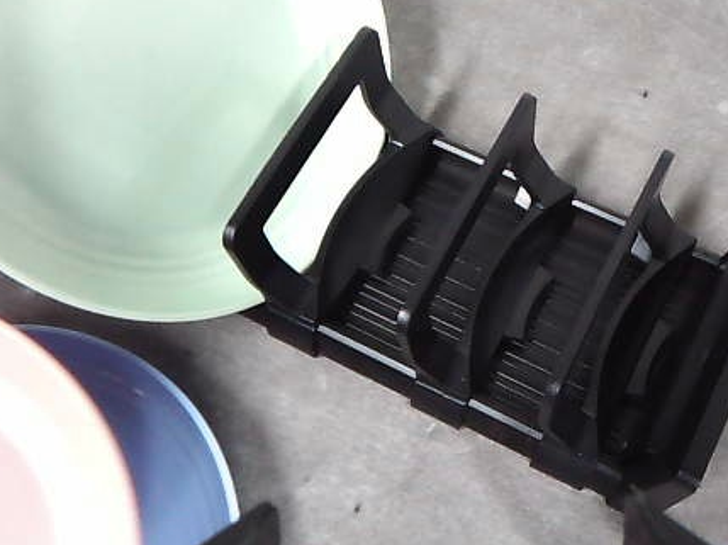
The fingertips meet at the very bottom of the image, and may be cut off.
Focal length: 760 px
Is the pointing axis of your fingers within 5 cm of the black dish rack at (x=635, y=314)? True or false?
False.
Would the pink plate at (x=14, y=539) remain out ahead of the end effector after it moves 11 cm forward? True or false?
True.
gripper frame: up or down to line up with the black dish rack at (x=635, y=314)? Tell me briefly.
You'd move down.
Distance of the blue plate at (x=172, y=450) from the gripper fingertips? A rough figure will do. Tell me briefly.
Looks like 22 cm.
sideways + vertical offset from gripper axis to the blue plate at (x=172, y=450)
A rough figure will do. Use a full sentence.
It's 11 cm left and 8 cm down in the gripper's frame.
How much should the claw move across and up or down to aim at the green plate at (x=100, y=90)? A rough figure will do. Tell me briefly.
Move 13 cm left and 6 cm up.
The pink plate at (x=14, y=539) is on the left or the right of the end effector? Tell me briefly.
left
